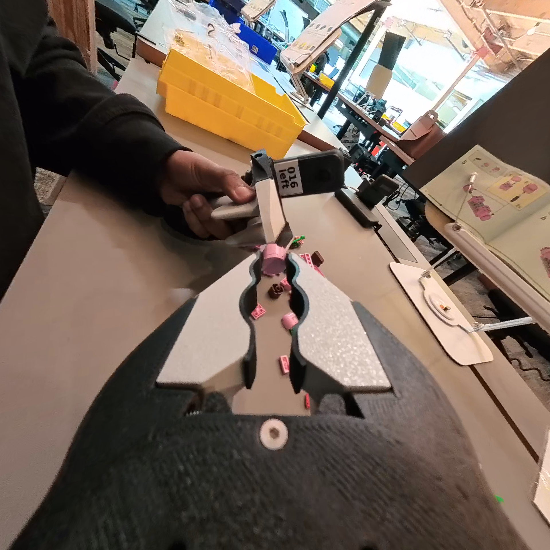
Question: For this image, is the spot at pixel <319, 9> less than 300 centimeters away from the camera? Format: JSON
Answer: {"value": false}

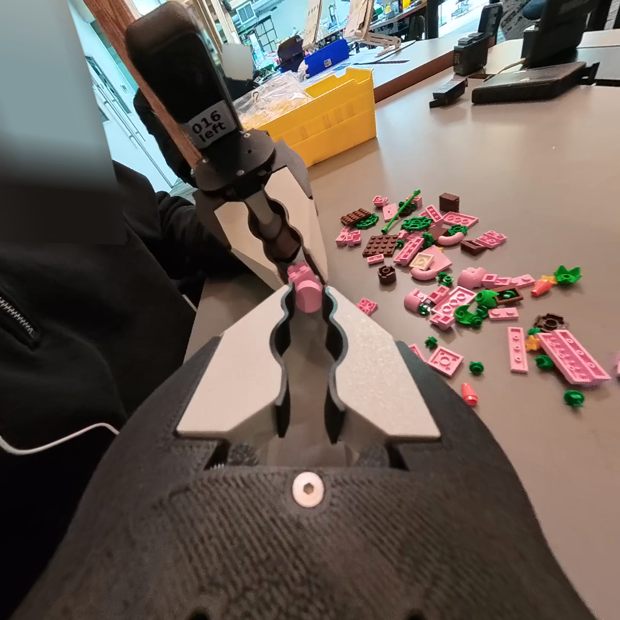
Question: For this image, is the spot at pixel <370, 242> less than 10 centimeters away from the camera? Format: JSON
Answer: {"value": false}

